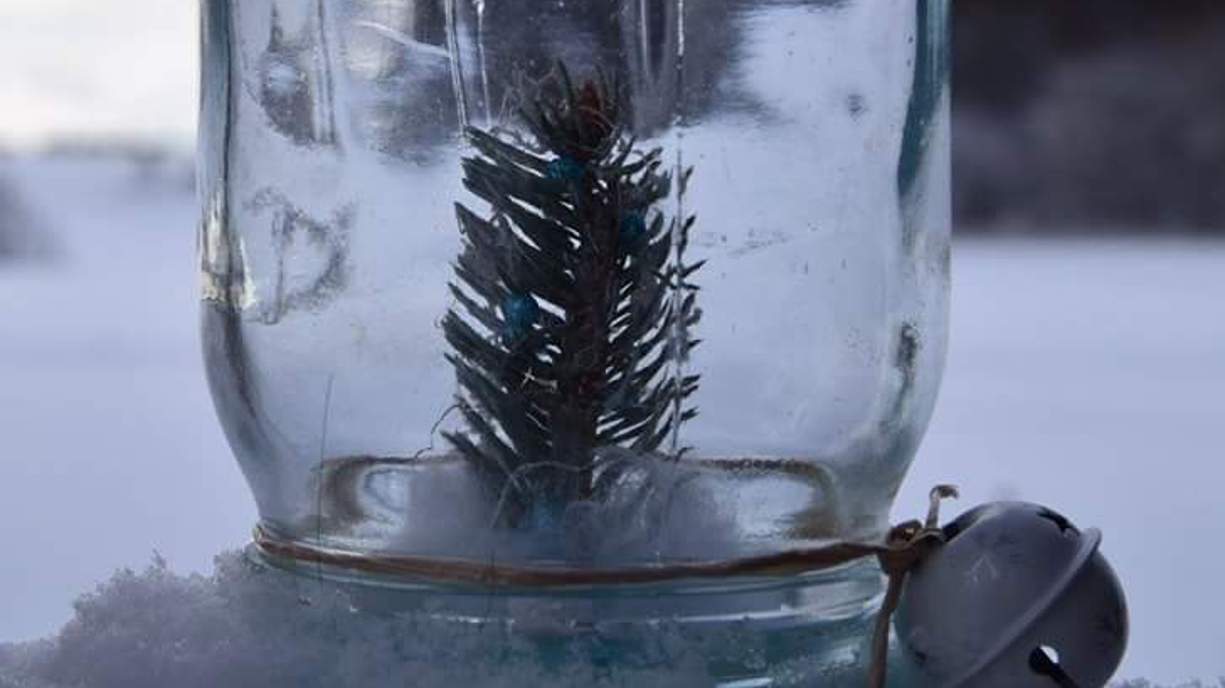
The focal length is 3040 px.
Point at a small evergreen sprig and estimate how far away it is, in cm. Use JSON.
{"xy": [569, 303], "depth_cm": 40.9}
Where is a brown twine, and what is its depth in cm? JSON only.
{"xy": [793, 559], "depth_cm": 40.9}
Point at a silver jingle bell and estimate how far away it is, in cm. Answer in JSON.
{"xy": [1013, 619], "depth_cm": 40.5}
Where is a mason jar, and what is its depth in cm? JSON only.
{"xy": [579, 137], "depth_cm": 41.0}
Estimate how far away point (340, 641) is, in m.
0.415
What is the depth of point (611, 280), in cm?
40.9
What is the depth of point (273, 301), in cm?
43.0
